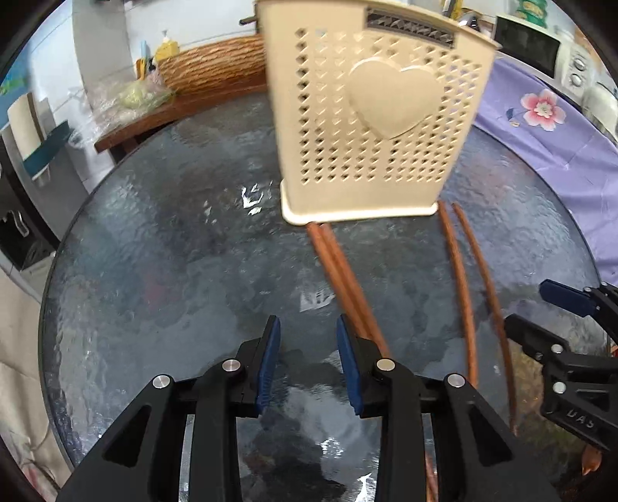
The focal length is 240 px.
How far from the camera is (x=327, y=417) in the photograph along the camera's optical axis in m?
0.102

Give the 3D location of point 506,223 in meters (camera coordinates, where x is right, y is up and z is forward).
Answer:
(0.209, 0.038, 0.183)

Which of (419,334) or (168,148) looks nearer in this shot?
(419,334)

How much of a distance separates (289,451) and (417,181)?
190mm

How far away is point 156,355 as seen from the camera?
4.67 inches

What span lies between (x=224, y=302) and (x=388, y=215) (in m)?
0.136

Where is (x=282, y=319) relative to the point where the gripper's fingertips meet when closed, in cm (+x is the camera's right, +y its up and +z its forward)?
(-1.5, 0.0, 0.5)

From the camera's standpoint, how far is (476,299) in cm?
13.8

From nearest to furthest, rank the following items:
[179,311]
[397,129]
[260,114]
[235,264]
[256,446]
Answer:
[256,446], [397,129], [179,311], [235,264], [260,114]

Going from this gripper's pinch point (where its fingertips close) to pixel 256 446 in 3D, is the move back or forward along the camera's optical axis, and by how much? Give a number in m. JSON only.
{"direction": "back", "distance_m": 0.038}

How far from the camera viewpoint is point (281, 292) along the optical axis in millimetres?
146

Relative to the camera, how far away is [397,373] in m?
0.070

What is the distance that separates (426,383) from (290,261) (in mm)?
114

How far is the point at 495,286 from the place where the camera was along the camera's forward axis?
0.143m

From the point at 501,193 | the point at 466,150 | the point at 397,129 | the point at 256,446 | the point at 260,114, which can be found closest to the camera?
the point at 256,446

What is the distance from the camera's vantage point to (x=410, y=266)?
15.5 cm

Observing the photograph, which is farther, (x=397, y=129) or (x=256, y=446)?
(x=397, y=129)

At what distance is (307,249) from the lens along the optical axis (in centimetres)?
16.5

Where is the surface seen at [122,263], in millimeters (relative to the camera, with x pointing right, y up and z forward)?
(-162, -3, 159)

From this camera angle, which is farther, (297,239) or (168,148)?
(168,148)

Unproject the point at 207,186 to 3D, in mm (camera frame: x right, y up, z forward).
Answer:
(-101, 73, 213)

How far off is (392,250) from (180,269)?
156 millimetres

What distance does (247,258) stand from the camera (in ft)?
0.528

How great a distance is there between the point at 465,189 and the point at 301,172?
0.638ft

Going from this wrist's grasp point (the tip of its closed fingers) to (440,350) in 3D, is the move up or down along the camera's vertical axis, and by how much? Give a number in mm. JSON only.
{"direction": "down", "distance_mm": 20}

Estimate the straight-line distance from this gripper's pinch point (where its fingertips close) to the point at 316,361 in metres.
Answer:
0.023

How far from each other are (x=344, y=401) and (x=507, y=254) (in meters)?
0.189
